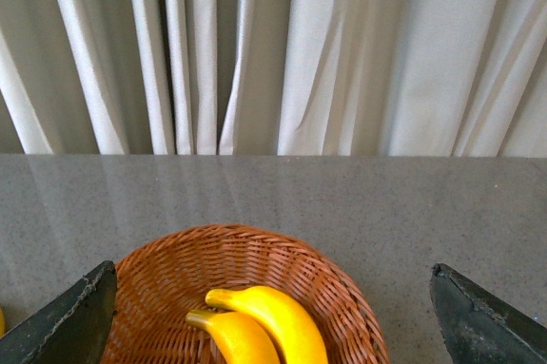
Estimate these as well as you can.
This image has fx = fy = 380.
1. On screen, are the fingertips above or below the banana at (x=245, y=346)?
Above.
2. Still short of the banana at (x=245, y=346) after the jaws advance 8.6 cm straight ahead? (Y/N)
Y.
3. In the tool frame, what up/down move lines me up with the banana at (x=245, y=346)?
Down 17.6 cm.
